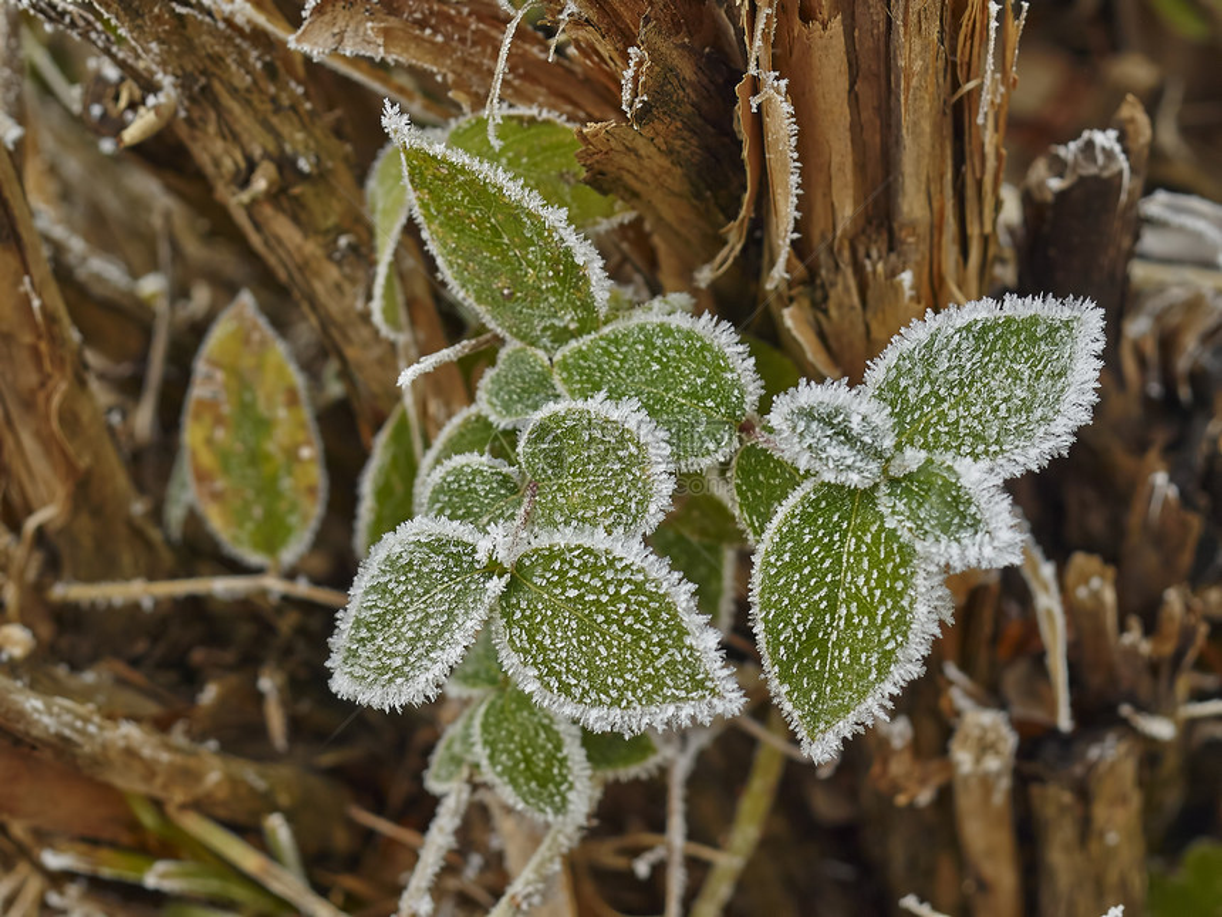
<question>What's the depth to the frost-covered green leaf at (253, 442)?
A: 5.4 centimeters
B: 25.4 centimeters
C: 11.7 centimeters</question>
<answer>B</answer>
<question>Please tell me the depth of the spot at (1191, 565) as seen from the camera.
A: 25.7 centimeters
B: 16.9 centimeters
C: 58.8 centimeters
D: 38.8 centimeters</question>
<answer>A</answer>
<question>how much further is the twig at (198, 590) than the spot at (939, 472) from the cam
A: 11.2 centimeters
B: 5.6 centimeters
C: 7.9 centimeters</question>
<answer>C</answer>
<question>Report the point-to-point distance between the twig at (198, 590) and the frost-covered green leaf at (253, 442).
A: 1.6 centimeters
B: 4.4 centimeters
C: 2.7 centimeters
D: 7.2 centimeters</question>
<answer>C</answer>
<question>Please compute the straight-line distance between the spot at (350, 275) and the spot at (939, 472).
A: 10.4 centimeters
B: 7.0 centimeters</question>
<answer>A</answer>
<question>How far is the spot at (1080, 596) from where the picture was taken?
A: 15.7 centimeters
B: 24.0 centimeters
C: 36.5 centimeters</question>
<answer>B</answer>
